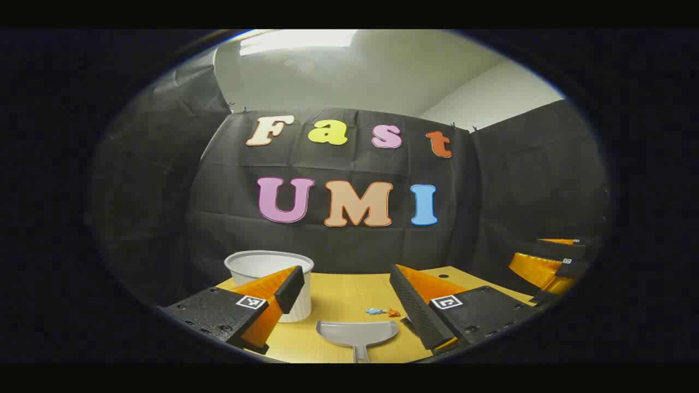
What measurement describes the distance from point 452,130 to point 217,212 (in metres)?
1.43

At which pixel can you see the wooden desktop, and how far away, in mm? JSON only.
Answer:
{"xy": [343, 297], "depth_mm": 481}

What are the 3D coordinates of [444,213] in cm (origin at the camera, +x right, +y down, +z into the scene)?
(46.8, 8.7, 75.8)

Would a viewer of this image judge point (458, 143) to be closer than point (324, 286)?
No

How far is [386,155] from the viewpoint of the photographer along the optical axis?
796 millimetres

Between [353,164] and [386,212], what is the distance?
0.29m

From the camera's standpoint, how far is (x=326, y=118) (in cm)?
82.6

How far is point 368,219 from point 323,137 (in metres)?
0.51

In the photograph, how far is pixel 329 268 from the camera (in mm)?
711

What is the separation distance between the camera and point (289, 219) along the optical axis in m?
0.73

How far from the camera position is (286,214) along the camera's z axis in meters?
0.73

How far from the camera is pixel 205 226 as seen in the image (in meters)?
0.68

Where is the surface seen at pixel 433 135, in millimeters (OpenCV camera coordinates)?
(468, -399, 823)

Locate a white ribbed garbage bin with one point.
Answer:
(270, 268)

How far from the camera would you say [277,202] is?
74.0 centimetres

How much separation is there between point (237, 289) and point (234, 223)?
2.631 feet

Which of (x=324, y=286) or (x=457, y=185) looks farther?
(x=457, y=185)

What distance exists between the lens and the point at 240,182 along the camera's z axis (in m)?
0.74

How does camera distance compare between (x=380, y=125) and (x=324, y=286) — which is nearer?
(x=324, y=286)

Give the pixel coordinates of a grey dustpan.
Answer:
(357, 333)
